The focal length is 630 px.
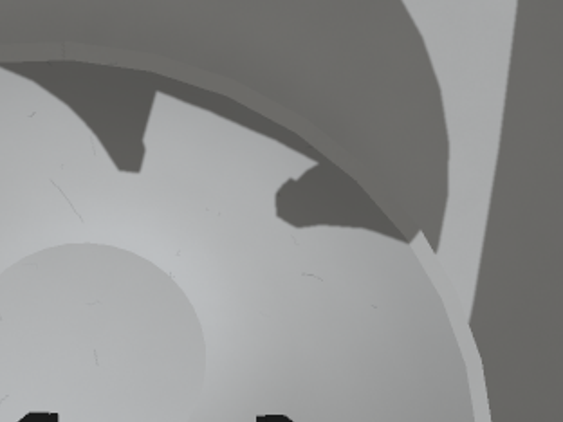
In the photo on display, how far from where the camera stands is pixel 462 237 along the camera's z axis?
0.18 m

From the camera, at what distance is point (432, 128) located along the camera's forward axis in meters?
0.18

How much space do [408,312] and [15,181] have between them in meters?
0.09

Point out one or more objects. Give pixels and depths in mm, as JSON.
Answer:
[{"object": "bowl", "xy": [11, 298], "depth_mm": 158}]

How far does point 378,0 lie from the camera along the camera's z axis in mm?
167

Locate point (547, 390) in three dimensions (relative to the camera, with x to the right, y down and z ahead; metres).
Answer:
(0.074, 0.050, 0.200)

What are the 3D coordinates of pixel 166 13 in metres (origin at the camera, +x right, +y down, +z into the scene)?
(-0.029, -0.050, 0.156)

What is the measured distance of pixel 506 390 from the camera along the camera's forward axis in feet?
0.65

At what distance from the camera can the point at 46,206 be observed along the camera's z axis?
0.501ft

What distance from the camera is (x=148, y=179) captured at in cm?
14.9

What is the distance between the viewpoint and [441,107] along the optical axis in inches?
6.95

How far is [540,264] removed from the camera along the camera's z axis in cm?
19.2
